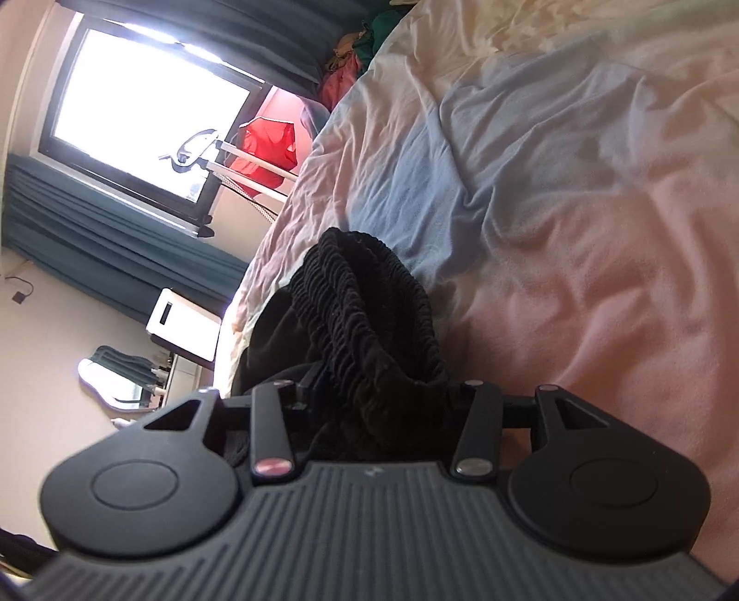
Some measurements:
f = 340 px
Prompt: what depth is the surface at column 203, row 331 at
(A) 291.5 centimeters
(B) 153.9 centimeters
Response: (B) 153.9 centimeters

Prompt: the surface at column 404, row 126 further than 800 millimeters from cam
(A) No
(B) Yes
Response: (A) No

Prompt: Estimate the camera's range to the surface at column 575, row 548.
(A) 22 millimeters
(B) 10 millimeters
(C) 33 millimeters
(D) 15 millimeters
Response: (C) 33 millimeters

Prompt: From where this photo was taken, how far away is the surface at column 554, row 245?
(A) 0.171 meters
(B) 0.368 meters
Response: (A) 0.171 meters

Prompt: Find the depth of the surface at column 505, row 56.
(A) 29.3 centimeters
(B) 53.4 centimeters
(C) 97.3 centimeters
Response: (A) 29.3 centimeters

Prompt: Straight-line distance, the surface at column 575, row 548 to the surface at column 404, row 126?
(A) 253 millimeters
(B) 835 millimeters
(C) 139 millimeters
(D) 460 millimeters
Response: (D) 460 millimeters

